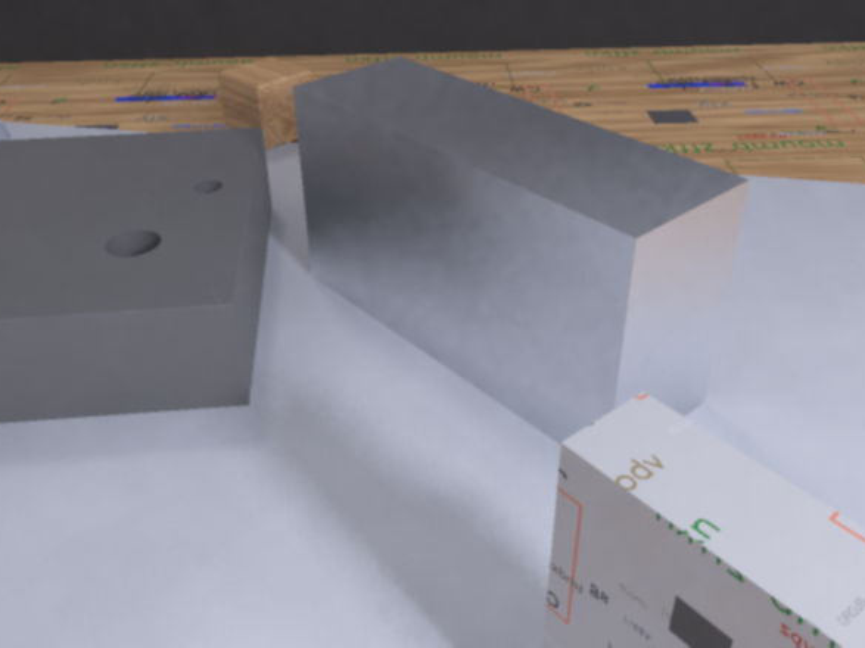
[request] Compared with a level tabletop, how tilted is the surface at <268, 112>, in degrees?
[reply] 90
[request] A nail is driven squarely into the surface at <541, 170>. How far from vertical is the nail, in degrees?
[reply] 0
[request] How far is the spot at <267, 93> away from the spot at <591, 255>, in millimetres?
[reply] 266
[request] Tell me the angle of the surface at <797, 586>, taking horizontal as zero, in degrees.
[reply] 0
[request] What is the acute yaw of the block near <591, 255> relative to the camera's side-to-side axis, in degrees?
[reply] 49
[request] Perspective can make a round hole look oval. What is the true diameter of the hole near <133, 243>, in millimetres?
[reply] 18
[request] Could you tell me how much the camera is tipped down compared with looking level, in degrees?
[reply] 35
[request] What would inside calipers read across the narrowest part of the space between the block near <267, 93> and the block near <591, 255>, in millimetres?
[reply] 119
